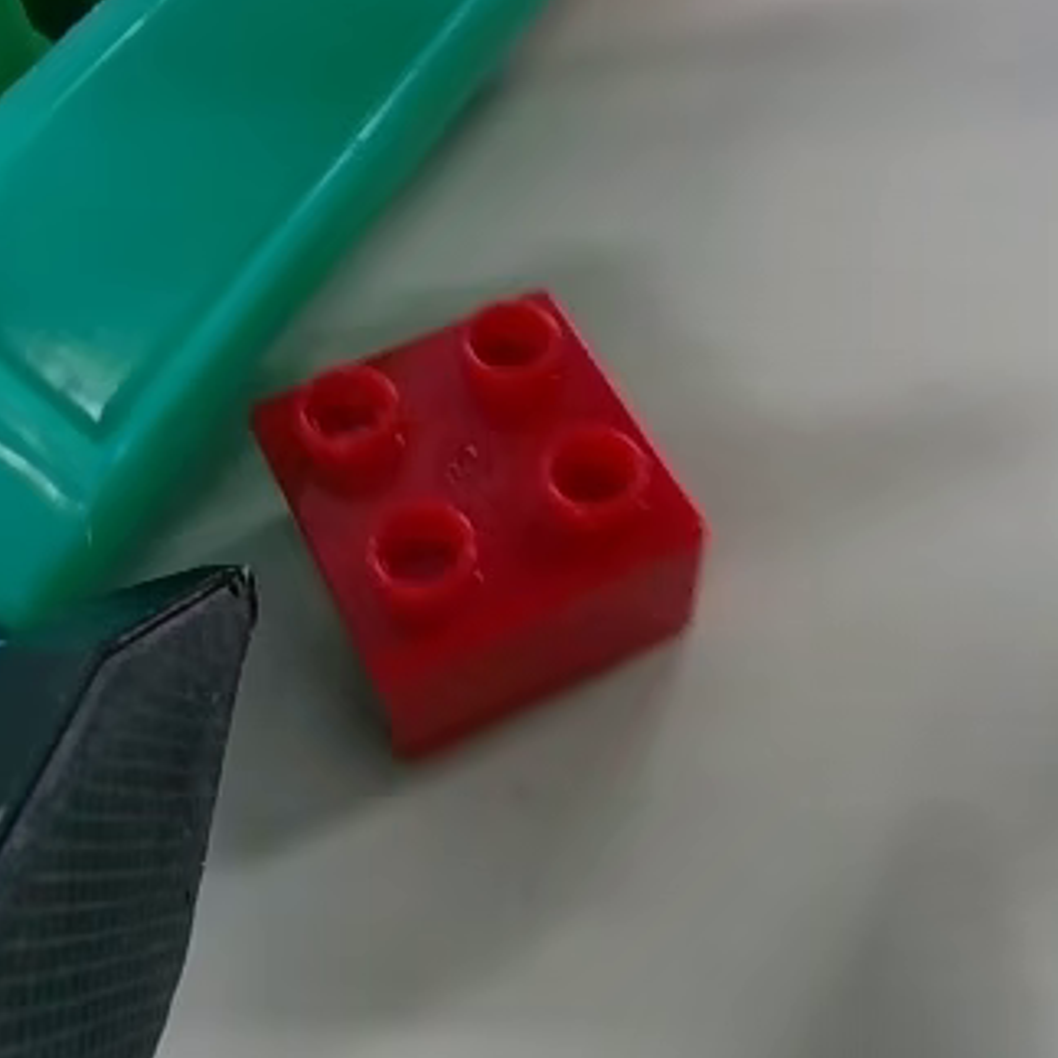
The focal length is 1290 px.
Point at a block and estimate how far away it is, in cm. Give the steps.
Pixel: (504, 533)
Edges: (417, 339), (570, 682)
Size in pixels = sqrt((570 - 417)^2 + (682 - 339)^2) = 376 px
Actual size: about 3.5 cm
Depth = focal length * actual size / size in pixels = 1290 * 3.5 / 376 = 12.0 cm
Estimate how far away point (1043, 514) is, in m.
0.129
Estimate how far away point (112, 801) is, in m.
0.072
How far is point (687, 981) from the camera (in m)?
0.108
